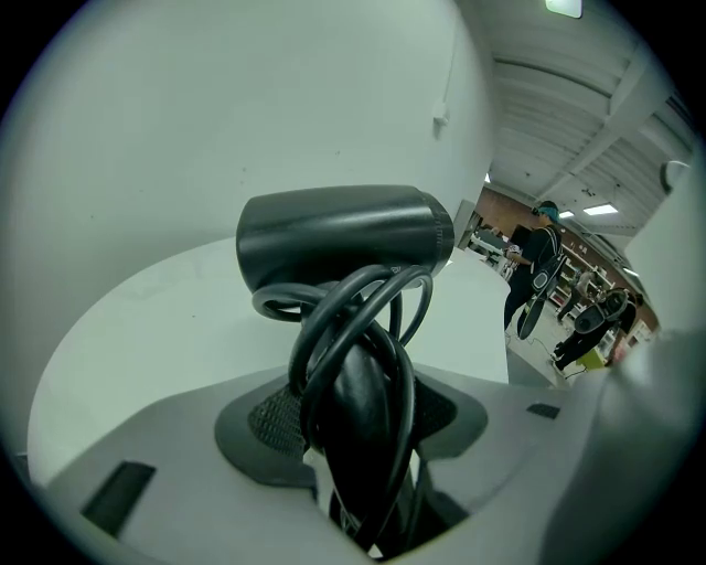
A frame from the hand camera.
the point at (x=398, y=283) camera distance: 3.2 in
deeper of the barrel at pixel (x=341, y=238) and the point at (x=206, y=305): the point at (x=206, y=305)
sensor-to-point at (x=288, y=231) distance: 3.2 in
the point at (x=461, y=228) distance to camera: 54.8 in
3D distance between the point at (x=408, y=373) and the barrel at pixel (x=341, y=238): 3.1 in
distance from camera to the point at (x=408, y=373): 3.1 in
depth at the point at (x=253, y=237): 3.2 in
